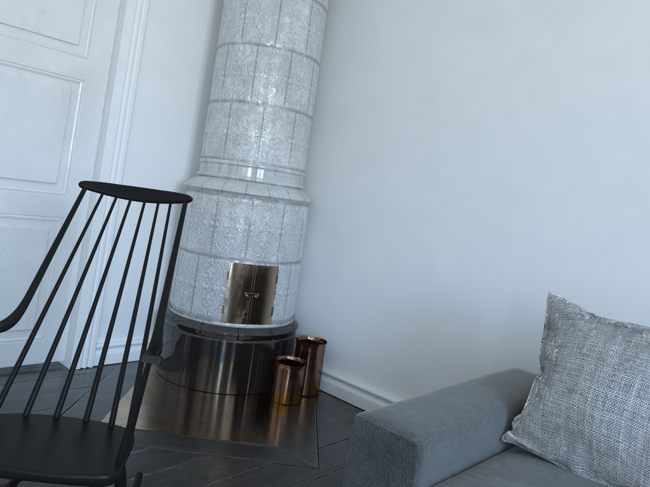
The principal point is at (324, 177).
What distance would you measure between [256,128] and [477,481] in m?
1.99

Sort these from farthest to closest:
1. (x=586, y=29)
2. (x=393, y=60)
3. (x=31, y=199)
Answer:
(x=393, y=60), (x=31, y=199), (x=586, y=29)

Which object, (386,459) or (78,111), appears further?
(78,111)

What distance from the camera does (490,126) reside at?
2.62 m

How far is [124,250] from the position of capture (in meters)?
3.08

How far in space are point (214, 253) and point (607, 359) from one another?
6.21 ft

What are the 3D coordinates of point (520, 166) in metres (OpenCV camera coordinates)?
(0.87, -0.05, 2.50)

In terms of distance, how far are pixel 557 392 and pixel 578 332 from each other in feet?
0.65

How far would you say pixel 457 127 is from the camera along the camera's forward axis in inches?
108

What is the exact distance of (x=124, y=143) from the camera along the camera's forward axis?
118 inches

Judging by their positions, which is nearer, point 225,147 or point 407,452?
point 407,452

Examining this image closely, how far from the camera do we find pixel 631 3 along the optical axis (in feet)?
7.45

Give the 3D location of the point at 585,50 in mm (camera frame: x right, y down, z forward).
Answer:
(1104, -537, 2369)

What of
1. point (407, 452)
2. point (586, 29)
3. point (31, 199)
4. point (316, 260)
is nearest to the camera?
point (407, 452)

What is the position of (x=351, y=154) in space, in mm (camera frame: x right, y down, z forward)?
(154, -128, 3183)

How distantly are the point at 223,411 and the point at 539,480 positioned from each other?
5.15ft

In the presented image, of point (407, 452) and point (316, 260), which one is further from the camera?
point (316, 260)

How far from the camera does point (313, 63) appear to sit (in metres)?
3.14

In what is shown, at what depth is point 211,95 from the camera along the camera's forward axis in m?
3.15

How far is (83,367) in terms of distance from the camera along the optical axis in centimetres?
293

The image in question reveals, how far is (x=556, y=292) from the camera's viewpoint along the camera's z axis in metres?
2.33

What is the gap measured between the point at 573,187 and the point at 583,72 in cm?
49

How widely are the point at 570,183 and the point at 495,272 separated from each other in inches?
20.2
